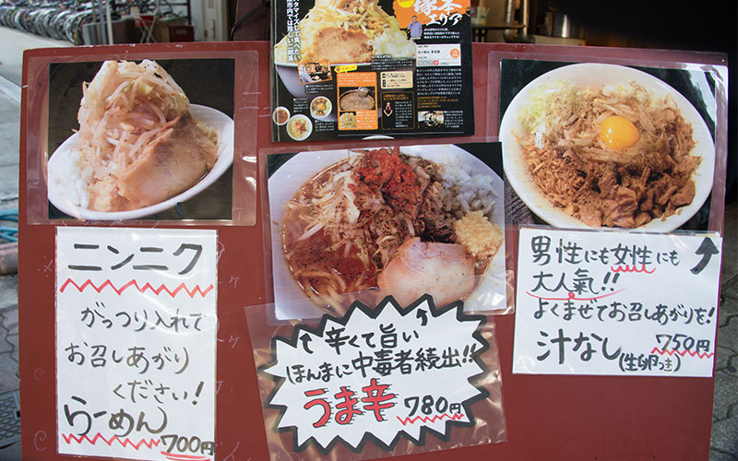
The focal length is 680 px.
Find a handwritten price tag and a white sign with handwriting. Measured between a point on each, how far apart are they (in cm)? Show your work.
Handwritten price tag: at (377, 374), depth: about 85.7 cm
White sign with handwriting: at (616, 303), depth: about 87.6 cm
Offset in the image plane: about 32.1 cm
Depth offset = 87.6 - 85.7 = 1.9 cm
Distance = sqrt(offset in the image plane^2 + depth offset^2) = sqrt(32.1^2 + 1.9^2) = 32.2 cm
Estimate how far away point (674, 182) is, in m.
0.85
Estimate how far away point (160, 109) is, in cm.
80.6
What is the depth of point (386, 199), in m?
0.82
